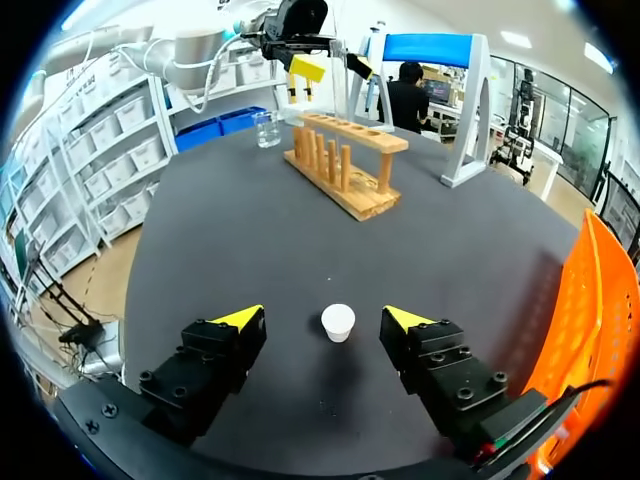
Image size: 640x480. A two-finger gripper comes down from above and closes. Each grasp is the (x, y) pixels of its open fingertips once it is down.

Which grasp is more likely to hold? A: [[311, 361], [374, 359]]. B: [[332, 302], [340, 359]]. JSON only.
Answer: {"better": "B", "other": "misses"}

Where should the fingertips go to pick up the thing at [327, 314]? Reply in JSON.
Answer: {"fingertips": [[308, 330], [367, 328]]}

